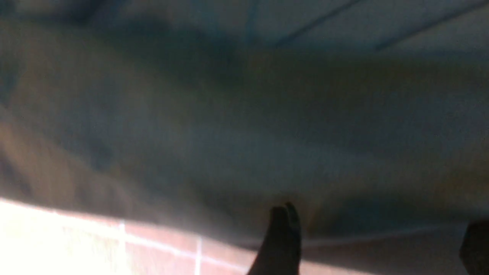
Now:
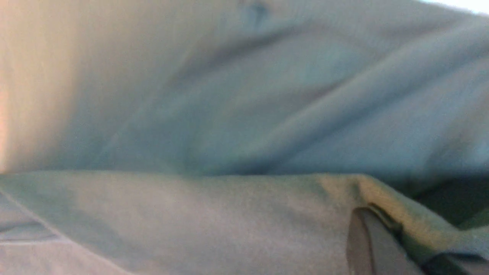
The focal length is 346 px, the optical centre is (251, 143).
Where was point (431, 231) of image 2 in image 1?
moved
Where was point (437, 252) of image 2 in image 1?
on the gripper
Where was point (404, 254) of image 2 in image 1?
on the gripper
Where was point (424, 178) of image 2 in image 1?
out of view
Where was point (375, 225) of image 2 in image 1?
on the gripper
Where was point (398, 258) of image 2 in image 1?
on the gripper
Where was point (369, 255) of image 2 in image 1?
on the gripper
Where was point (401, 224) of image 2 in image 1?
on the gripper
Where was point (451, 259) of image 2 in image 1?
on the gripper
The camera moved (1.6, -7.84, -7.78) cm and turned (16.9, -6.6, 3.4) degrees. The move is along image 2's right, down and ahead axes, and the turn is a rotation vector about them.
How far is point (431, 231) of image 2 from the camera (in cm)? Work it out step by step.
Same point in image 1: it moved, so can't triangulate
Depth by eye ~ 9.2 cm
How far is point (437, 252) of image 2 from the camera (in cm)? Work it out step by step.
Same point in image 1: it moves with the camera, so can't triangulate
Depth by eye ~ 8.6 cm
